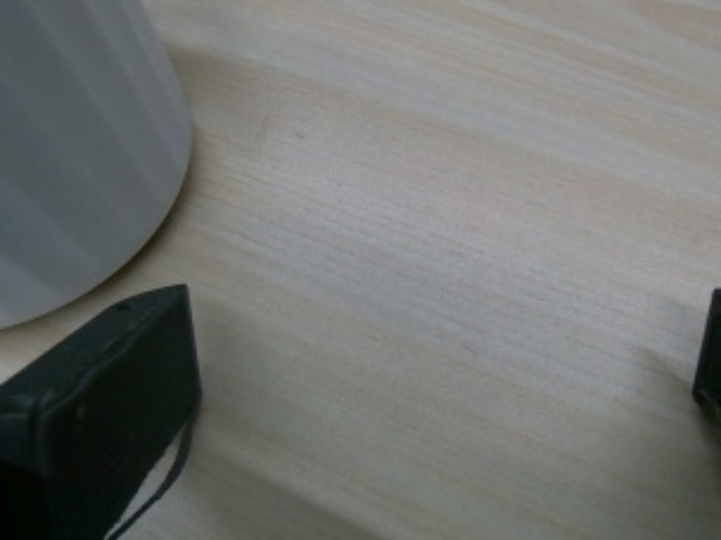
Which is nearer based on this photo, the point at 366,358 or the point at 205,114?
the point at 366,358

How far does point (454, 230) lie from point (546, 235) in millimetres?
21

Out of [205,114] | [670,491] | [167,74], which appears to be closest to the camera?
[670,491]

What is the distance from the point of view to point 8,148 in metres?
0.079

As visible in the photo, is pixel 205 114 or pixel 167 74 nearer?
pixel 167 74

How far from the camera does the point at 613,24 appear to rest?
0.140m

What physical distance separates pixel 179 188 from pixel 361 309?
4.9 cm

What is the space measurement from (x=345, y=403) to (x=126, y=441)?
0.042m

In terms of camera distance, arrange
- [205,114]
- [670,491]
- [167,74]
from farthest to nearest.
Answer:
1. [205,114]
2. [167,74]
3. [670,491]

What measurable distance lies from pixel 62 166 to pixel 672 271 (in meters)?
0.118

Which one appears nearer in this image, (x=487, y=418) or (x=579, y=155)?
(x=487, y=418)

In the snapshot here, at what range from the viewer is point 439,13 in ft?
0.479

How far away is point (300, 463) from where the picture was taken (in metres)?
0.094

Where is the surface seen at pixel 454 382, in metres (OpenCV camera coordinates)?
(0.018, 0.022, 0.099)

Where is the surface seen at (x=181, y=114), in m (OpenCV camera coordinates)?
(-0.040, -0.035, 0.119)

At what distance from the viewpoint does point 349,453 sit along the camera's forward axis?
9.4 cm

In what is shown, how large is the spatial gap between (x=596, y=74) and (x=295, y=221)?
0.089 metres

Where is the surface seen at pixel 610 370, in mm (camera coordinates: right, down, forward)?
(49, 20, 97)

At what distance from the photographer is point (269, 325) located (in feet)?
0.350

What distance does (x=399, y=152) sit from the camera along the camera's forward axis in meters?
0.124

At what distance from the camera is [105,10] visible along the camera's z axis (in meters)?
0.087

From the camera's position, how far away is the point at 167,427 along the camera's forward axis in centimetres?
7.6

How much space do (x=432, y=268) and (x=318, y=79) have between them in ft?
0.206
